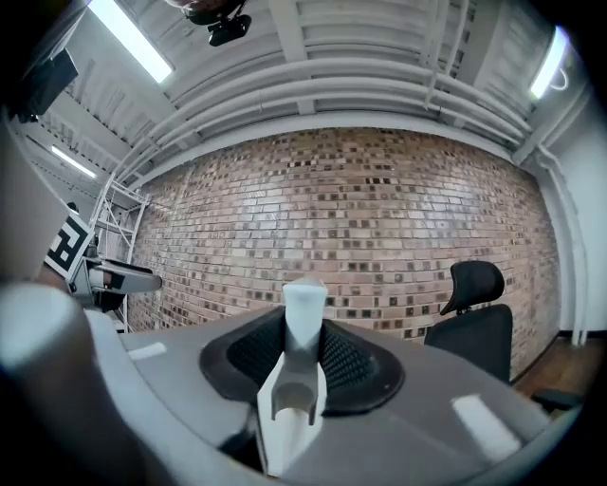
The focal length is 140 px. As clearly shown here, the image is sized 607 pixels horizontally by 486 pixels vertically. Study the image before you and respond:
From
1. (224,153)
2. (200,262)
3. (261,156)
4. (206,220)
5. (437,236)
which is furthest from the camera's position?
(224,153)

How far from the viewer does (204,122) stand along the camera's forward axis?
1.02 m

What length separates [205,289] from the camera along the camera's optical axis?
2.637ft

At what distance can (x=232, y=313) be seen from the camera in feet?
2.42

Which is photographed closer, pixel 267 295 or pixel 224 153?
pixel 267 295

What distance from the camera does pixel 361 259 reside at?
0.71 m

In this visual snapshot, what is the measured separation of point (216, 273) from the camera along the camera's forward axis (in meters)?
0.82

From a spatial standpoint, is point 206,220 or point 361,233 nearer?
point 361,233

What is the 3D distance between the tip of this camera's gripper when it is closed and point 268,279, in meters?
0.71

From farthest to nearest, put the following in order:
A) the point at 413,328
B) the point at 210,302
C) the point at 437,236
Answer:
the point at 210,302, the point at 437,236, the point at 413,328

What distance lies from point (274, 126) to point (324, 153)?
2.125 ft

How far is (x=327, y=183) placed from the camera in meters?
0.87

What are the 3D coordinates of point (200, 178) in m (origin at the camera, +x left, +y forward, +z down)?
(1.004, 1.120, -0.565)

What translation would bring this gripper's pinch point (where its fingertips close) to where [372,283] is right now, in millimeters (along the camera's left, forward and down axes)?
(-344, 562, 177)

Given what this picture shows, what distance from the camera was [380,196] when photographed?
0.79 meters

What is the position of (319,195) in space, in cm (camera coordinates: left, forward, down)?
(-8.1, 85.4, -26.6)

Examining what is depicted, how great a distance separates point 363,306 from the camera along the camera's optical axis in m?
0.65

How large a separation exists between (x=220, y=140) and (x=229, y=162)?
508 mm

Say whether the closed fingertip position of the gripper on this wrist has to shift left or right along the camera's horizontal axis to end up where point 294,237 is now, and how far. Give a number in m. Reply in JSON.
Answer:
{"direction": "left", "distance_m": 0.058}

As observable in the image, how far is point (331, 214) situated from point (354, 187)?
0.24m

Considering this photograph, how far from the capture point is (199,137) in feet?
4.54

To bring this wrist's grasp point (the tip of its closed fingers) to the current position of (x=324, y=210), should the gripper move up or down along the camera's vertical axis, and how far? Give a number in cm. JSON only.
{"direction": "up", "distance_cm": 21.7}

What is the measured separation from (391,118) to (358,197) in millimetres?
987

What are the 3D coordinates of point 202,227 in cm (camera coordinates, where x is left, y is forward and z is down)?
(79.0, 94.7, -8.3)

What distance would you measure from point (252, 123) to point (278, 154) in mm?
692

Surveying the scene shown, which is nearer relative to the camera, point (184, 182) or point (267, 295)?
point (267, 295)

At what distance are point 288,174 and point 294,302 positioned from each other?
0.98 meters
